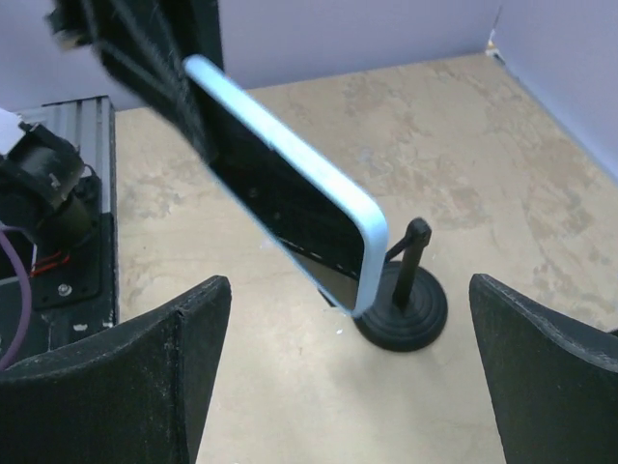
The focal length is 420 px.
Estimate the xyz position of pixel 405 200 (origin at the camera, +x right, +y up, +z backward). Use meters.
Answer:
(0.136, 0.044, -0.582)

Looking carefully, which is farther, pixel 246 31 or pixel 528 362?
pixel 246 31

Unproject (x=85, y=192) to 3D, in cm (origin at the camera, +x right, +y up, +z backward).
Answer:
(-29.6, 5.2, -59.3)

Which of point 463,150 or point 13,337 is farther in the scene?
point 463,150

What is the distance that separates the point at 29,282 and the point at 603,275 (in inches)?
26.55

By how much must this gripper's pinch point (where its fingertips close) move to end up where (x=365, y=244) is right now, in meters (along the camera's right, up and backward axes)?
(0.007, 0.013, -0.014)

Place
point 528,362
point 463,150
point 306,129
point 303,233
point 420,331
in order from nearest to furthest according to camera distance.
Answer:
point 528,362, point 303,233, point 420,331, point 463,150, point 306,129

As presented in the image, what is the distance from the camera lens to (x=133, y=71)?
0.762 feet

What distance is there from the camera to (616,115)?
586mm

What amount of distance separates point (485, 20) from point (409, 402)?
0.74 meters

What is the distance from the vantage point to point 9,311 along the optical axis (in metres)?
0.49

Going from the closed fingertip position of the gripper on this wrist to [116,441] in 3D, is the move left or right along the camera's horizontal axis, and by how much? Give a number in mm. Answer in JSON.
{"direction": "left", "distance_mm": 51}

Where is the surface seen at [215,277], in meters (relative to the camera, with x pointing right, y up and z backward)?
(-0.030, -0.015, -0.142)

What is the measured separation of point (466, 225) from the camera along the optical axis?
1.803ft

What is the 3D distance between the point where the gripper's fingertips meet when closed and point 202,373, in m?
0.06

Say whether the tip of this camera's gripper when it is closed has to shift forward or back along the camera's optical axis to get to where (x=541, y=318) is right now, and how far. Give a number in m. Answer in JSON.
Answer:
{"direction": "back", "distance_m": 0.055}

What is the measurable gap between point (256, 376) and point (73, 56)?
1.867 ft

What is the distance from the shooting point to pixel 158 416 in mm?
97

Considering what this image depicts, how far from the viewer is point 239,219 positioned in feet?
1.88

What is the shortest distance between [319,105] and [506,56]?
0.40 metres

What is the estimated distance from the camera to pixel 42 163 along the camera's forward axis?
45.3 centimetres

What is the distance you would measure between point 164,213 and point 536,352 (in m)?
0.56

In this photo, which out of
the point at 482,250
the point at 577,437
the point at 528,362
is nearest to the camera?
the point at 577,437

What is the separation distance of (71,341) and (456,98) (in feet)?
2.21

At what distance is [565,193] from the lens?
57.8cm

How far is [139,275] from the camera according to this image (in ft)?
1.73

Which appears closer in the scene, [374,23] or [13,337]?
[13,337]
